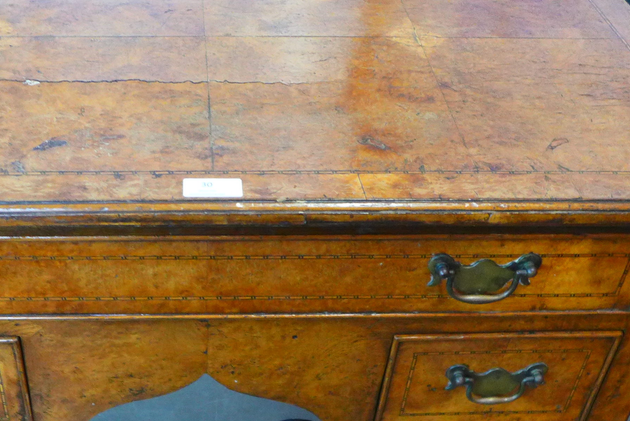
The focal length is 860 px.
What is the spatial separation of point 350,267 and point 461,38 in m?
0.55

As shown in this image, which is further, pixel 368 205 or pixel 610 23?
pixel 610 23

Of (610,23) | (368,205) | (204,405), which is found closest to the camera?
(368,205)

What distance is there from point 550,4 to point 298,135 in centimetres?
69

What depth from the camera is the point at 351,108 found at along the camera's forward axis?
1.30 metres

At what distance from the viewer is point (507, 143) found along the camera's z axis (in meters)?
1.25

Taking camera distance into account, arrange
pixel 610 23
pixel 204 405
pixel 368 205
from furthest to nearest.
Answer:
pixel 204 405, pixel 610 23, pixel 368 205

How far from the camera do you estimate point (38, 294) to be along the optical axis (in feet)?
3.70

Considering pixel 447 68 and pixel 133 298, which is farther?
pixel 447 68

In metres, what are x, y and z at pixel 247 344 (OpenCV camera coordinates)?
(-0.10, 0.20, 1.25)

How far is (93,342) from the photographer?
47.3 inches

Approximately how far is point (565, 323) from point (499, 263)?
17cm

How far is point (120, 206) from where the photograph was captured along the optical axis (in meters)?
1.04

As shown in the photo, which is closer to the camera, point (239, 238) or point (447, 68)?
point (239, 238)

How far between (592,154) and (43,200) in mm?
742

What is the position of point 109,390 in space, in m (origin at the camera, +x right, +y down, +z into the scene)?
(-0.31, 0.27, 1.26)

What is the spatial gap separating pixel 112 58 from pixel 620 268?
0.82 metres

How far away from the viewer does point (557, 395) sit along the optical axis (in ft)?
4.50

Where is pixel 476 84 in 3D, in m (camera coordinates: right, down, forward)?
(0.25, -0.19, 1.40)

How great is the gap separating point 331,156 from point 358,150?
0.04 meters

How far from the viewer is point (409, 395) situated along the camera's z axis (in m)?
1.34

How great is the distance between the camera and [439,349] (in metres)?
1.29

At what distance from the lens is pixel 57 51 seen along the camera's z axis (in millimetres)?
1373
